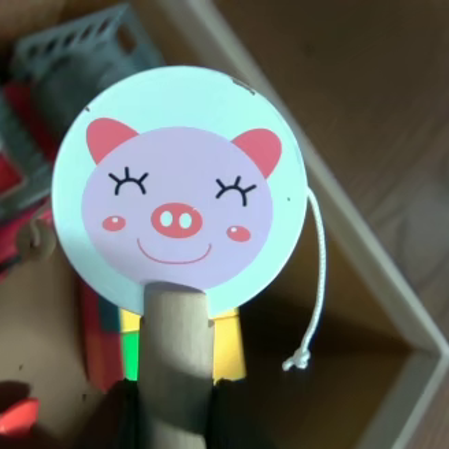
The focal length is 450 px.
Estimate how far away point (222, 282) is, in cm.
8.8
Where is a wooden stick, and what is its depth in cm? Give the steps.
Pixel: (175, 382)
Endpoints: (138, 387), (212, 390)
Apparent size = sqrt((212 - 138)^2 + (390 - 387)^2) = 74 px
True size: about 1.4 cm
Depth = focal length * true size / apparent size = 450 * 1.4 / 74 = 8.5 cm
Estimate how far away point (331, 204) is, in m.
0.144
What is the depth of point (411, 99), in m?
0.327
